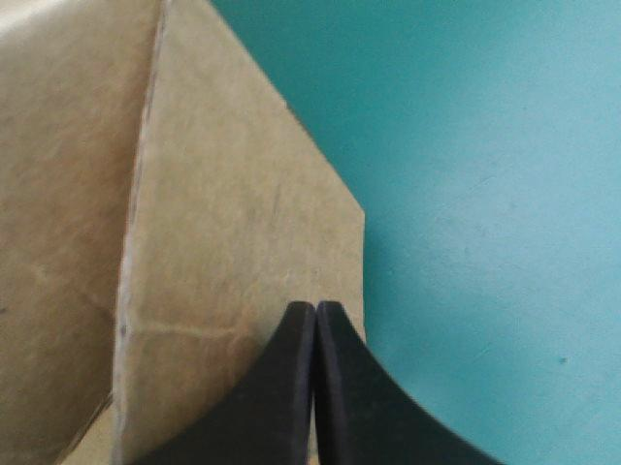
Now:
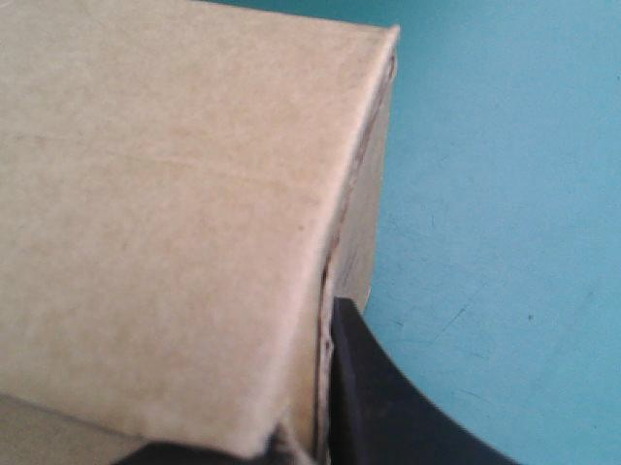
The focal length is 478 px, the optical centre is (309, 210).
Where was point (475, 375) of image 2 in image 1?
[477, 421]
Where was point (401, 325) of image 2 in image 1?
[408, 362]
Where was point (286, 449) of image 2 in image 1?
on the gripper
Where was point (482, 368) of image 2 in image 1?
[485, 415]
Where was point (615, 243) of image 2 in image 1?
out of view
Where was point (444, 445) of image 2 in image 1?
on the gripper
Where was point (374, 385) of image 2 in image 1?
on the gripper
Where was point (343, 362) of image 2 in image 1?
on the gripper
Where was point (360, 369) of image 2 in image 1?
on the gripper
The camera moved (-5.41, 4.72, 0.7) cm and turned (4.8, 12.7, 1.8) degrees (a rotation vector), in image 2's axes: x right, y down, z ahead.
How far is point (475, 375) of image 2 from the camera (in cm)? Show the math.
Match in image 1: (477, 421)
Lens distortion: small
With the camera's turn undone = (477, 421) rotated by (-4.8, -12.7, -1.8) degrees = (376, 454)
Shift in x = 376 - 475 = -99 px
Pixels from centre = 376 - 309 = 67 px
Depth = (focal length * move right - pixels from centre * move ahead) / shift = (478 * (-5.41) - 67 * 0.7) / (-99) = (-2585.98 - 46.9) / (-99) = -2632.88 / (-99) = 26.6 cm
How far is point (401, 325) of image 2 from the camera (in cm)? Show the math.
Match in image 1: (408, 362)
Lens distortion: small
With the camera's turn undone = (408, 362) rotated by (-4.8, -12.7, -1.8) degrees = (307, 402)
Shift in x = 307 - 401 = -94 px
Pixels from centre = 307 - 309 = -2 px
Depth = (focal length * move right - pixels from centre * move ahead) / shift = (478 * (-5.41) - (-2) * 0.7) / (-94) = (-2585.98 - (-1.4)) / (-94) = -2584.58 / (-94) = 27.5 cm
